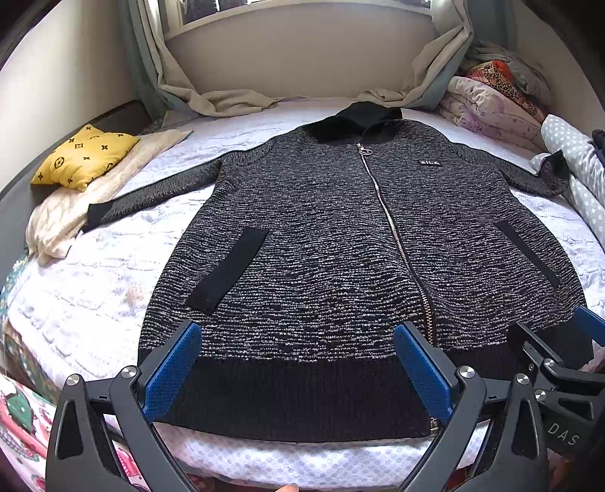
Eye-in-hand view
Of the spot at (307,125) and the spot at (408,343), the more distant from the viewpoint is the spot at (307,125).
The distance from the camera to the spot at (319,281) is 0.187 m.
The spot at (408,343) lies at a distance from the spot at (307,125) of about 0.509 m.
